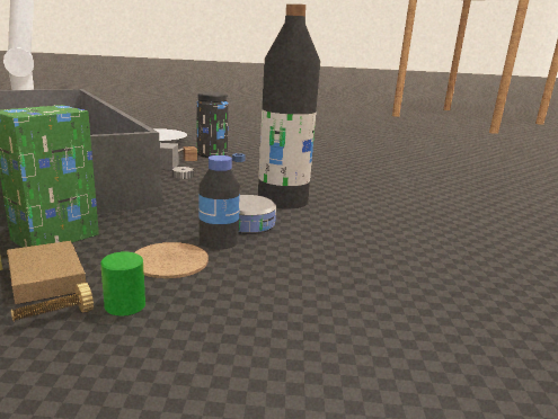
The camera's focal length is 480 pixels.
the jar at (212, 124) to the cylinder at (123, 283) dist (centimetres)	67
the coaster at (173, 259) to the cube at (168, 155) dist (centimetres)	44
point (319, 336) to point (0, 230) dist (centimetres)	47
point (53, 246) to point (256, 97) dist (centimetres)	179
